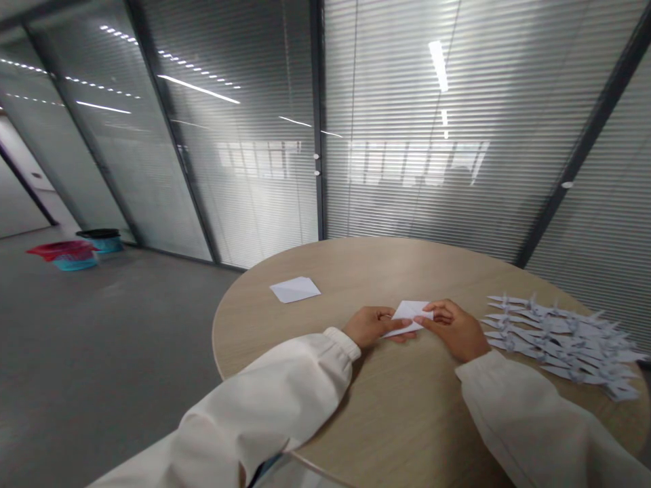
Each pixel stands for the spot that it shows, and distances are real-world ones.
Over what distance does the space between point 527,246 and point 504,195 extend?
0.349 m

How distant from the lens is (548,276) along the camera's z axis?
0.889 metres

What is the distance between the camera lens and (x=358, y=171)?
769.8 cm

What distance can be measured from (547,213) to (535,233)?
0.440 feet

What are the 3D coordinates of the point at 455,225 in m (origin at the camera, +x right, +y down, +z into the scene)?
(0.687, -0.133, 1.054)

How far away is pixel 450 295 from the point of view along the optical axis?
18.67 inches

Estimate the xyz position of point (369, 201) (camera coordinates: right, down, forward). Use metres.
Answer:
(0.252, -0.316, 1.205)

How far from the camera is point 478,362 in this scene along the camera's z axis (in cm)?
24.3

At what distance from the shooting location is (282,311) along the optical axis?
0.459 meters

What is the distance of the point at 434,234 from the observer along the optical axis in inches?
44.45

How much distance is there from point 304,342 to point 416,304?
0.189m

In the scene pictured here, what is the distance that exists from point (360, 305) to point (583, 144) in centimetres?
110.4

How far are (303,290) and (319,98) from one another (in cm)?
117.1

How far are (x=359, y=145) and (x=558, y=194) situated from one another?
24.595ft

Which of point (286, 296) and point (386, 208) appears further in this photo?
point (386, 208)

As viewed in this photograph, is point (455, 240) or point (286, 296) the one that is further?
point (455, 240)

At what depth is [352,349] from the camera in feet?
0.947

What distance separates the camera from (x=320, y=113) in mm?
1083

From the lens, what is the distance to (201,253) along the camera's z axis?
96.99 inches

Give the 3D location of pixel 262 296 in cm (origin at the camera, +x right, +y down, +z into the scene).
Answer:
(-13.8, 15.7, 51.6)
